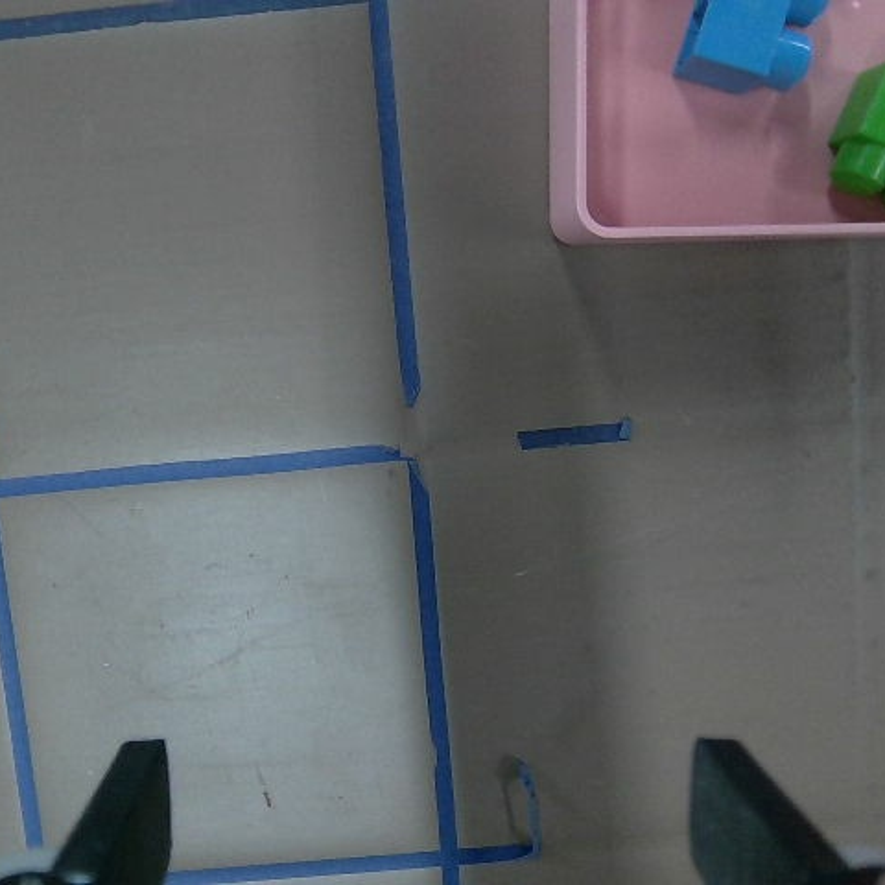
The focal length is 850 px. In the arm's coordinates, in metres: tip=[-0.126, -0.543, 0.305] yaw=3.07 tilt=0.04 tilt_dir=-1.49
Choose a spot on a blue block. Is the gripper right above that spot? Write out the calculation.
Blue block: pixel (740, 47)
Where the gripper would land: (400, 509)
Error right in the image ≈ 0.164 m
Error up in the image ≈ 0.226 m
Image right, in the arm's axes = (cos(yaw), sin(yaw)) = (cos(3.07), sin(3.07)) = (-0.997, 0.072)
Image up, in the arm's axes = (-sin(yaw), cos(yaw)) = (-0.072, -0.997)
Move = error right × image right + error up × image up = 0.164 × (-0.997, 0.072) + 0.226 × (-0.072, -0.997) = (-0.180, -0.214) m
Target = tip + move = (-0.126, -0.543) + (-0.180, -0.214) = (-0.306, -0.757) m
Distance to move = √((-0.180)² + (-0.214)²) = 0.280 m
Lined up (within 0.02 m)? 0.280 ≥ 0.02, so no
